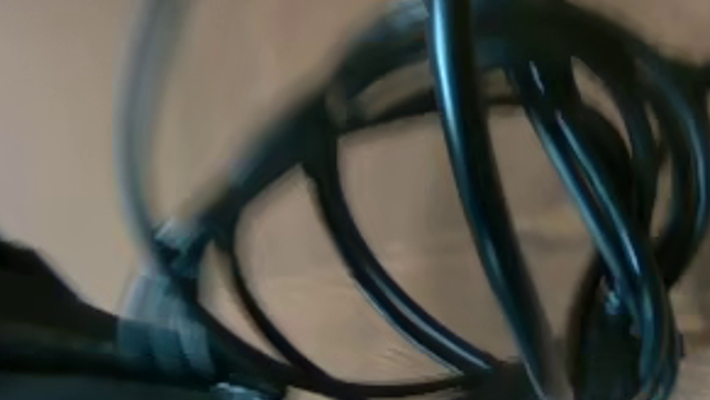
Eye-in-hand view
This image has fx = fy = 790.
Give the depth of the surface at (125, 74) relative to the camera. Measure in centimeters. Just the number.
93.5
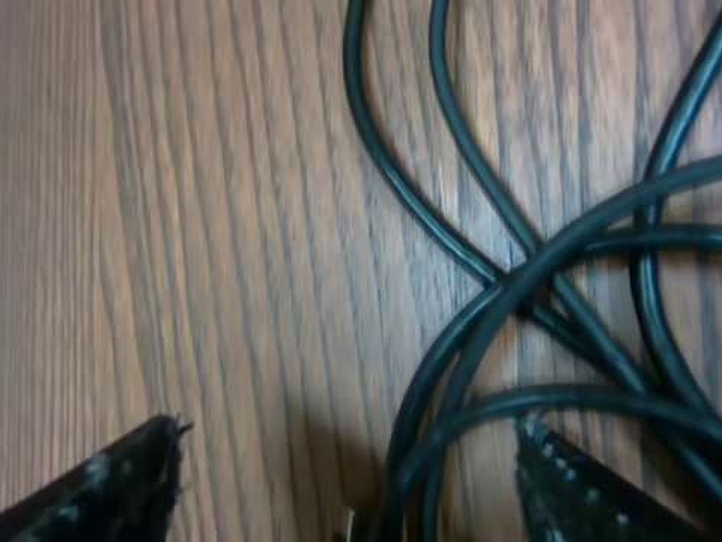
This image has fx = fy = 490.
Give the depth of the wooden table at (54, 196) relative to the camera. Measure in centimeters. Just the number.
17.7
